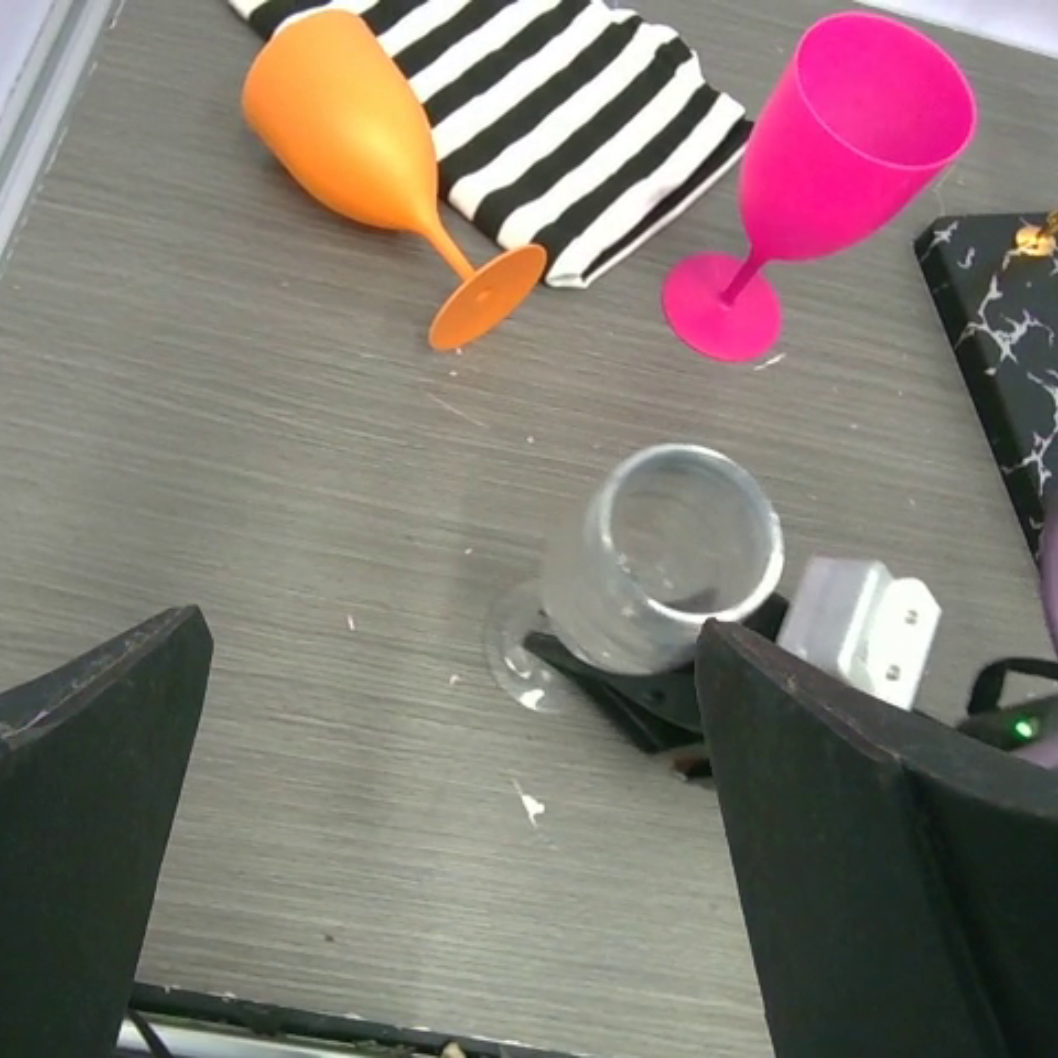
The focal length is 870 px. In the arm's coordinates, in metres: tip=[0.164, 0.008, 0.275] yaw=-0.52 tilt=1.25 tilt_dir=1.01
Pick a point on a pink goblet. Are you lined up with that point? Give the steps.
Pink goblet: at (871, 109)
Spot straight below the gripper: (371, 776)
Offset right in the picture ≈ 0.212 m
Offset up in the picture ≈ 0.292 m
Picture right, in the arm's axes = (cos(yaw), sin(yaw)) = (cos(-0.52), sin(-0.52)) = (0.868, -0.497)
Picture up, in the arm's axes = (-sin(yaw), cos(yaw)) = (0.497, 0.868)
Move = offset right × picture right + offset up × picture up = 0.212 × (0.868, -0.497) + 0.292 × (0.497, 0.868) = (0.329, 0.148) m
New position = tip + move = (0.164, 0.008) + (0.329, 0.148) = (0.493, 0.156) m
Length of the move = √(0.329² + 0.148²) = 0.361 m
Lined up (within 0.02 m)? 0.361 ≥ 0.02, so no
